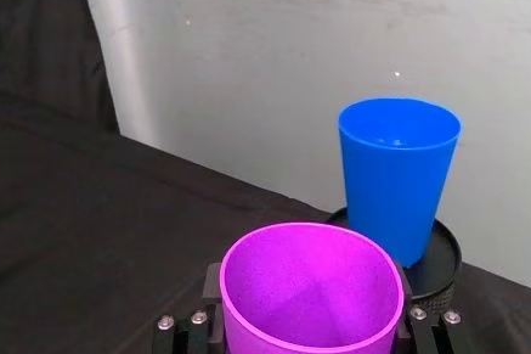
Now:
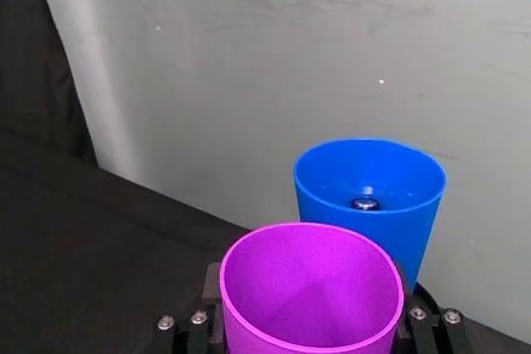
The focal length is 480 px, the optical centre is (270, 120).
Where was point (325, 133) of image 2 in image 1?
hidden
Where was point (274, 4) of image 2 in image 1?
[299, 1]
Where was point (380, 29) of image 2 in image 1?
[398, 25]
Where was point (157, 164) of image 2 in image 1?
[179, 153]
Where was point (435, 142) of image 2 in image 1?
hidden
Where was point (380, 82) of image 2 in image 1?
[396, 74]
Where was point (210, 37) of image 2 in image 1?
[238, 31]
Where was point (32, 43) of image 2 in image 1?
[70, 33]
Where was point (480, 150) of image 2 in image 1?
[487, 137]
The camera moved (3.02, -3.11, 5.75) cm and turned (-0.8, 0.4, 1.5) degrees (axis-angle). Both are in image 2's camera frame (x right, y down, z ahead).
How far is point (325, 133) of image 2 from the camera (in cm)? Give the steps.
Match in image 1: hidden, so can't triangulate
Depth: about 72.6 cm
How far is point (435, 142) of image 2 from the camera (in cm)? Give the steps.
Match in image 1: hidden, so can't triangulate
Depth: about 63.1 cm
